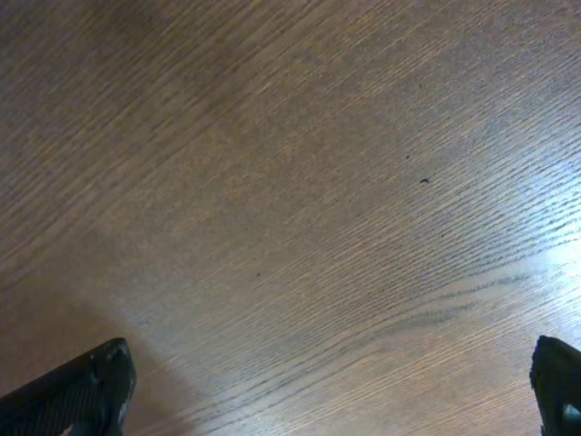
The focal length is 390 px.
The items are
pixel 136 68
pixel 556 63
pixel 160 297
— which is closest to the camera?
pixel 556 63

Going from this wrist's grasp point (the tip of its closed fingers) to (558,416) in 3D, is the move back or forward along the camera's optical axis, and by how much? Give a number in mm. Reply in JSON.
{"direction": "back", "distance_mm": 17}

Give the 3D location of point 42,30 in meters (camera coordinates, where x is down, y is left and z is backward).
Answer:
(-0.091, 0.119, -0.199)

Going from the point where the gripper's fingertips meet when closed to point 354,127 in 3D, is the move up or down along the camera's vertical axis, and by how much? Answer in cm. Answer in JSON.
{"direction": "up", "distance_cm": 8.0}

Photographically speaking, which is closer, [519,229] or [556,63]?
[556,63]

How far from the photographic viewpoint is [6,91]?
0.213 m

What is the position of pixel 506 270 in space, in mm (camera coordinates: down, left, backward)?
(30, -122, -212)

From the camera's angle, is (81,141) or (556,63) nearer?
(556,63)

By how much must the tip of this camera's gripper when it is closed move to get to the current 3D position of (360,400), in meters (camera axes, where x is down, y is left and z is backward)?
(0.089, -0.040, -0.168)

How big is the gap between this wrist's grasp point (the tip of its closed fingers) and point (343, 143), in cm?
12.8

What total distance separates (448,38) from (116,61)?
0.159 meters

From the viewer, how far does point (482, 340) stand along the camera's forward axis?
0.761 ft

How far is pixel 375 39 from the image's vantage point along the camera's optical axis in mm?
178

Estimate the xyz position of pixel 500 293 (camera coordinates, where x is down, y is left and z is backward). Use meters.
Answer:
(0.044, -0.122, -0.218)

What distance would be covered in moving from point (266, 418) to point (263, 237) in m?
0.141

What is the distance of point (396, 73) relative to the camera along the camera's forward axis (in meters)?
0.182

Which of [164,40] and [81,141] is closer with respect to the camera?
[164,40]

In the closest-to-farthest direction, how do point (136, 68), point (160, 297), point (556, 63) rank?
point (556, 63), point (136, 68), point (160, 297)

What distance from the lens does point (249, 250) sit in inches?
9.02

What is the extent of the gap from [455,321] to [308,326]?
0.295 ft

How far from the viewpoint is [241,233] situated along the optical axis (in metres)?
0.226

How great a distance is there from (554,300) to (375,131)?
0.146 meters

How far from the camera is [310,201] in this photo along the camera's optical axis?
21.3 centimetres

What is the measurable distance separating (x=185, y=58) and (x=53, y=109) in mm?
78

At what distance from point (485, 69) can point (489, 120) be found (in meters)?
0.024

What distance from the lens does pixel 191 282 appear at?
0.798ft

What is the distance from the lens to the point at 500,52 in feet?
0.565
